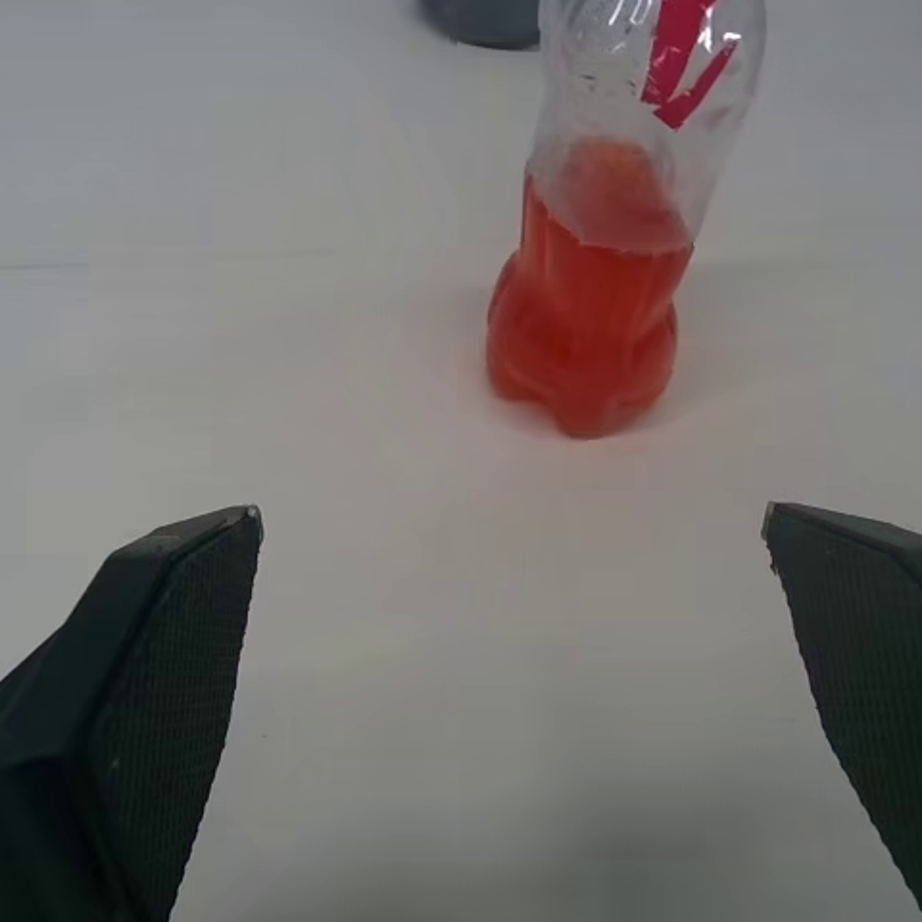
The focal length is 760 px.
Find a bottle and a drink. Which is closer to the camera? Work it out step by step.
Bottle: pixel (652, 77), depth ~ 17.8 cm
Drink: pixel (582, 331), depth ~ 22.0 cm
Comparison: 17.8 < 22.0
Closer to the camera: bottle
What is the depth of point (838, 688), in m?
0.09
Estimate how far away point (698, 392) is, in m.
0.26
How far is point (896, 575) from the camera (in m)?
0.07
